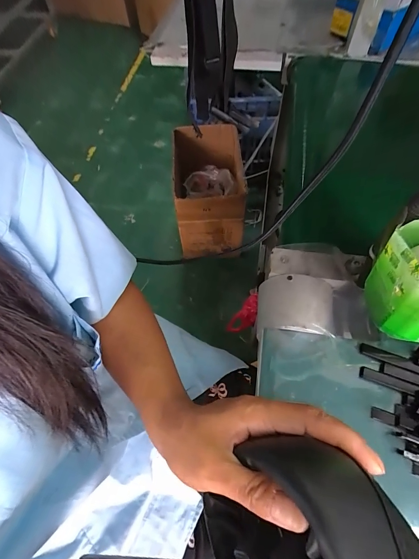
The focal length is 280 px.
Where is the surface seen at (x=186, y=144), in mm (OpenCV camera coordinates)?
(-103, -602, 1263)

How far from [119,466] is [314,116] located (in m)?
0.920

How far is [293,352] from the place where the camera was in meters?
0.306

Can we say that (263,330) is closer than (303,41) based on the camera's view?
Yes

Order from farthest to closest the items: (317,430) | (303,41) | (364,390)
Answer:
(303,41), (364,390), (317,430)

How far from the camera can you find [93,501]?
0.340 m

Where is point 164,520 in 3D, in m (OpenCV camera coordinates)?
(-0.061, 0.325, 0.383)

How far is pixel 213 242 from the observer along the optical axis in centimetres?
116.9

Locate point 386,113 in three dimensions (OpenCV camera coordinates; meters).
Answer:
(0.580, -0.543, 0.928)

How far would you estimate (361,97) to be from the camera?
0.769 meters

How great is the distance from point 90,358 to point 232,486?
0.139 metres

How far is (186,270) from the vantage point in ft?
3.960

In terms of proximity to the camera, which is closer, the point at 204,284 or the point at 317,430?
the point at 317,430

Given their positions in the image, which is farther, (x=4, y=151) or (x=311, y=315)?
(x=311, y=315)

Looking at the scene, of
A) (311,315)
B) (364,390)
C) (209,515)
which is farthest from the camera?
(311,315)

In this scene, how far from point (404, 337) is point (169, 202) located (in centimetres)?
122.9

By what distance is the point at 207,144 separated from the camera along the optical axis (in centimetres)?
124.9

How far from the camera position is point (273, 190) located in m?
1.046

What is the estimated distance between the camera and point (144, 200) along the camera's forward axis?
155.9cm

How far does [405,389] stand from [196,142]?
1202 millimetres

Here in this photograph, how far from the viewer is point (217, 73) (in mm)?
493

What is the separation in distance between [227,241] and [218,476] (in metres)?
1.061

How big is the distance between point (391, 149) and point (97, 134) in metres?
1.641
